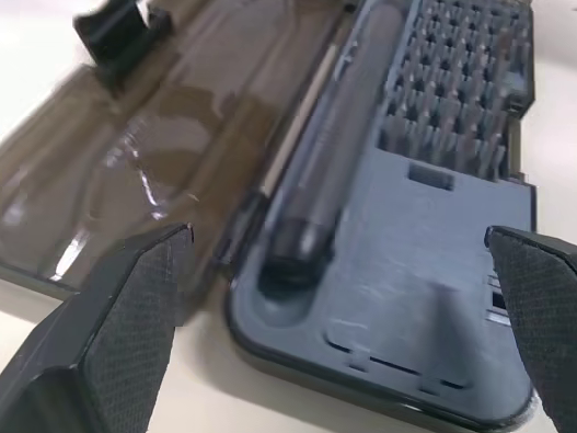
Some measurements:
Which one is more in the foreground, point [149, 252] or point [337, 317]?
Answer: point [149, 252]
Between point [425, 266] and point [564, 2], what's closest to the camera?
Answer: point [425, 266]
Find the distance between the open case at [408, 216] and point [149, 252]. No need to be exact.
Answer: 77 mm
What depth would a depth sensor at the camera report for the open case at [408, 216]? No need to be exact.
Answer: 127 mm
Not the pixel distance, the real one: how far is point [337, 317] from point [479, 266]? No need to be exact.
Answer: 43 mm
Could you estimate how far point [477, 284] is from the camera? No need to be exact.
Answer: 115 mm
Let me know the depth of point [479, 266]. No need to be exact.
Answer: 118 mm
